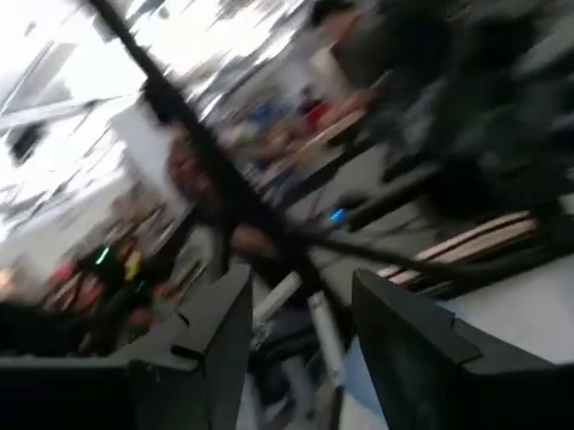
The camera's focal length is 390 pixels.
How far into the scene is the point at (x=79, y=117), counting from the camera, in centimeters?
about 402.7 cm

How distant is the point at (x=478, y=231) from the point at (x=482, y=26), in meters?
about 0.400 m

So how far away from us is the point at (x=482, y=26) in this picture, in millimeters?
about 326 mm

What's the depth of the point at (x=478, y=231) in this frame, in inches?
about 25.5 in

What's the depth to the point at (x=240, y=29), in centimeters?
about 389.2 cm

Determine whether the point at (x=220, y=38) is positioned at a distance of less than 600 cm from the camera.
yes

